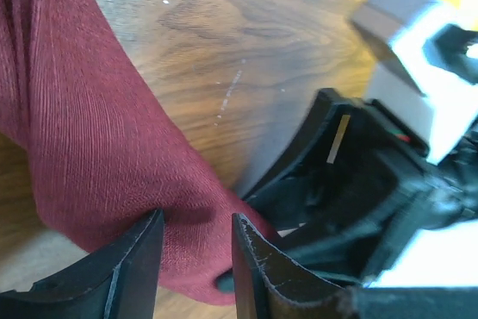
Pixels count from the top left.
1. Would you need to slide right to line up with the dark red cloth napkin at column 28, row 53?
Nope
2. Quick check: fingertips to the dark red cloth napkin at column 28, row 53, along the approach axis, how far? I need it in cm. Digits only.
2.0
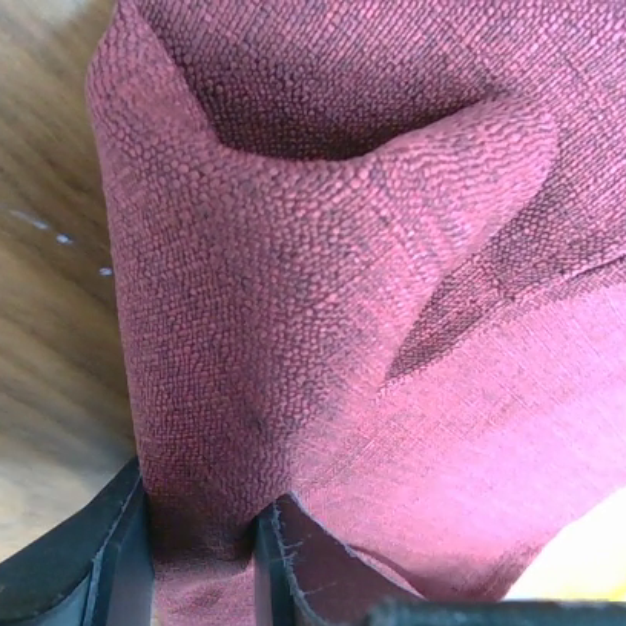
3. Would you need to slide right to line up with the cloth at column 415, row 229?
Yep
